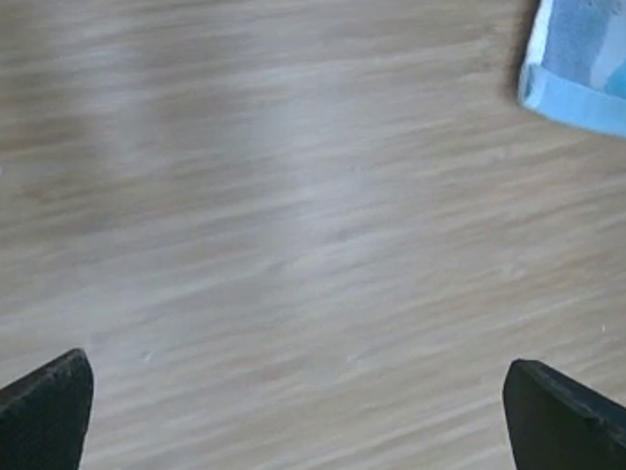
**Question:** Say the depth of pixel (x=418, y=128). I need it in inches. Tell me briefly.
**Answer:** The range from the camera to pixel (x=418, y=128) is 10 in.

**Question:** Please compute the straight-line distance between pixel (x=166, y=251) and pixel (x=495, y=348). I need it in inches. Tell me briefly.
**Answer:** The Euclidean distance from pixel (x=166, y=251) to pixel (x=495, y=348) measures 6 in.

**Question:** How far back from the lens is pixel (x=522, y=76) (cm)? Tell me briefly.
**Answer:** From the viewpoint of this photo, pixel (x=522, y=76) is 26 cm away.

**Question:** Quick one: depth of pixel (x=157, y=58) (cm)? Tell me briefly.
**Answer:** Measured from the camera, pixel (x=157, y=58) is 22 cm away.

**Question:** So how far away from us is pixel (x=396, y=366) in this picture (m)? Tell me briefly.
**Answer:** The camera is separated from pixel (x=396, y=366) by 0.28 m.

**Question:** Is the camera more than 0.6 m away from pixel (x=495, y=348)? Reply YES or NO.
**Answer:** NO

